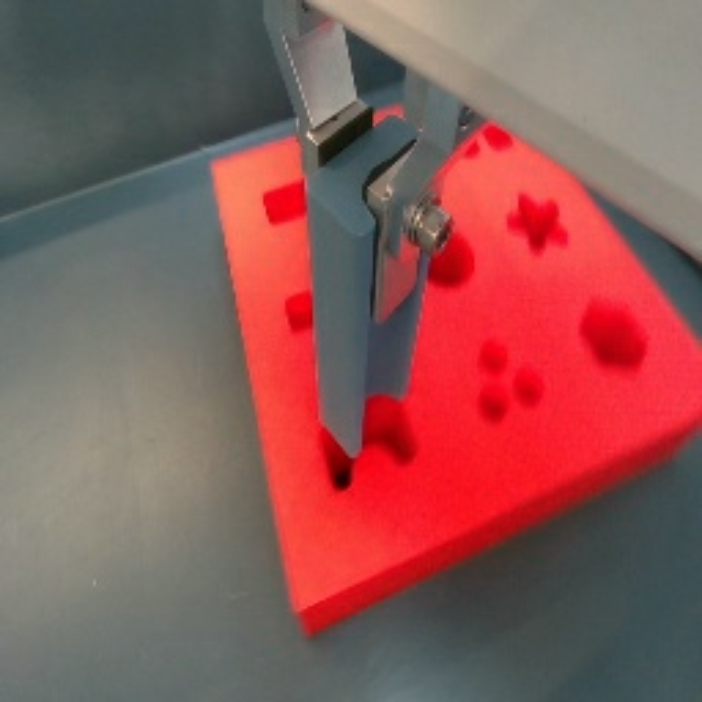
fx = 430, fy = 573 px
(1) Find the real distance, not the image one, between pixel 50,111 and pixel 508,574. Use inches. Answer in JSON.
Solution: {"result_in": 15.6}
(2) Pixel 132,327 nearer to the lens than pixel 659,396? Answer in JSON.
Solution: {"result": false}
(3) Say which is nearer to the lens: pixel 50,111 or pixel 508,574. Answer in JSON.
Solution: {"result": "pixel 508,574"}
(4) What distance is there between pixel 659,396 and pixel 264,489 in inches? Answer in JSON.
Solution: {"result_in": 8.3}
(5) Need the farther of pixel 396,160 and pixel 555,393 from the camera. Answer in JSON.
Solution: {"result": "pixel 555,393"}
